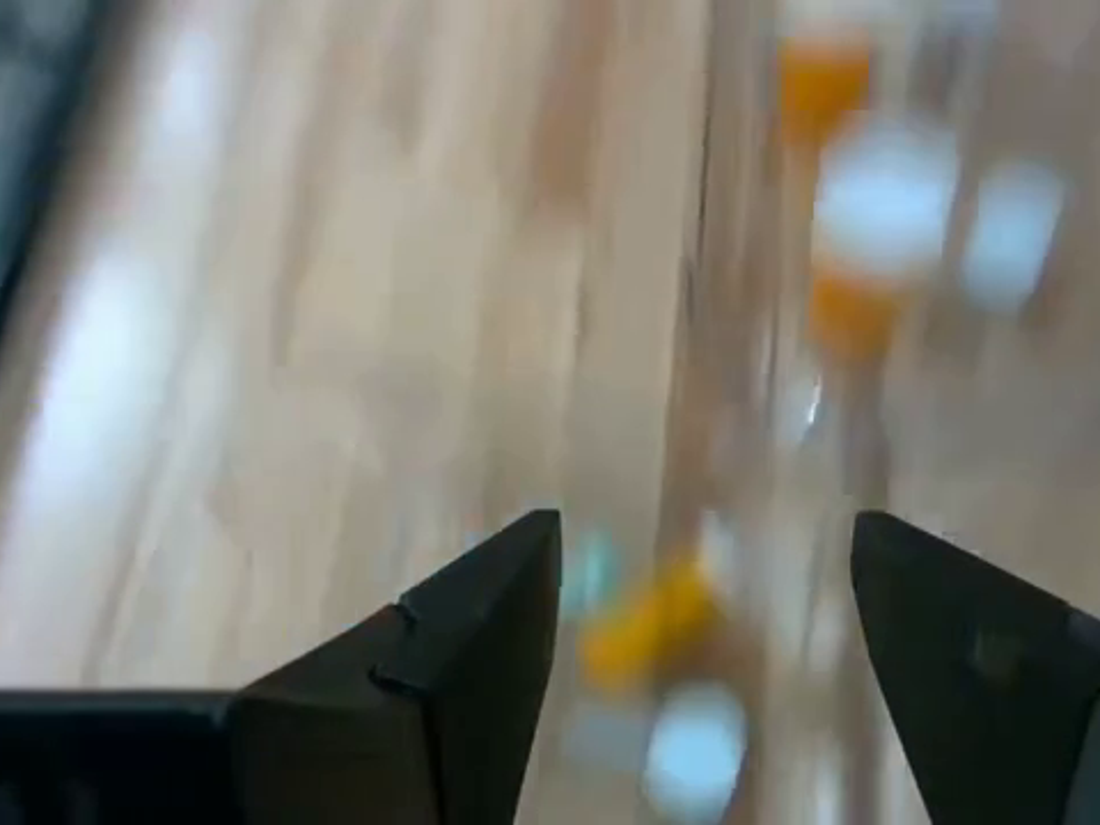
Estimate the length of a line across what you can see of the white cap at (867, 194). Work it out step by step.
Actual size: about 4.1 cm
Edges: (818, 185), (948, 211)
Apparent size = sqrt((948 - 818)^2 + (211 - 185)^2) = 133 px
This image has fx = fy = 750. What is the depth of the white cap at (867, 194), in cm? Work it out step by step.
Depth = focal length * actual size / apparent size = 750 * 4.1 / 133 = 23.1 cm
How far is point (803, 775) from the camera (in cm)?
25.6
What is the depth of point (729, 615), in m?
0.273
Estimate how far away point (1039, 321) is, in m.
0.290
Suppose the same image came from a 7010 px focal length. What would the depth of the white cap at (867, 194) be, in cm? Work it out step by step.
Depth = focal length * actual size / apparent size = 7010 * 4.1 / 133 = 216.1 cm
